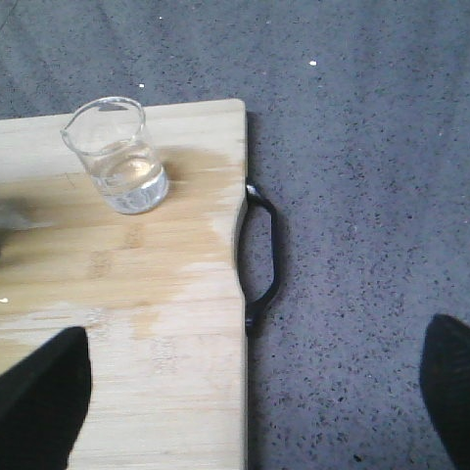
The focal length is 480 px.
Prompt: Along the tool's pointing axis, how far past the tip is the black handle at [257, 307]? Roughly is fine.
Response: 0.14 meters

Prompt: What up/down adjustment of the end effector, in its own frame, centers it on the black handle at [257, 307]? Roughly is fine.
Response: down: 0.07 meters

